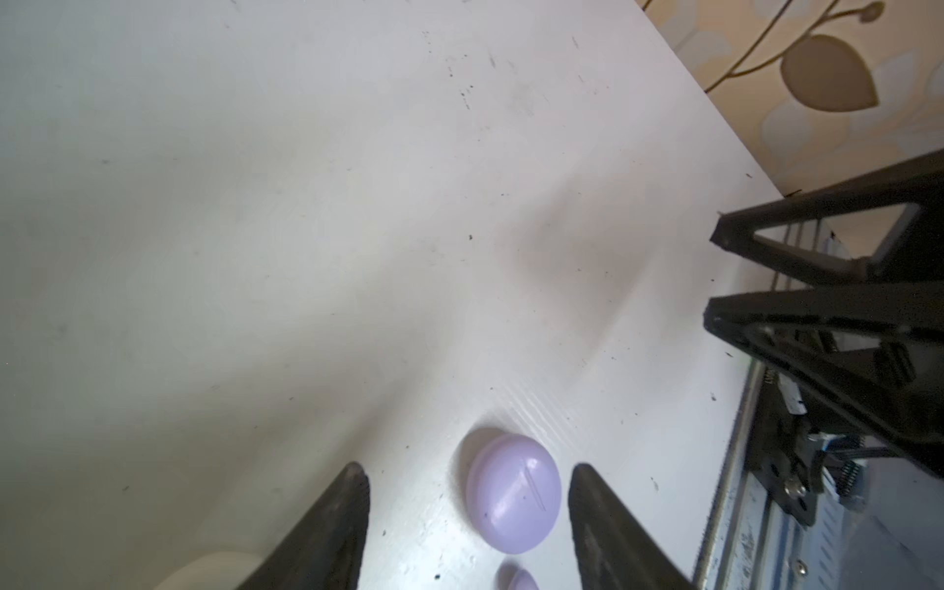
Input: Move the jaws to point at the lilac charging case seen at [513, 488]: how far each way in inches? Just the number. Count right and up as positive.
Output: [+0.9, -2.6]
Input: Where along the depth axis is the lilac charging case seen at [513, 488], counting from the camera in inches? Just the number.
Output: 6.4
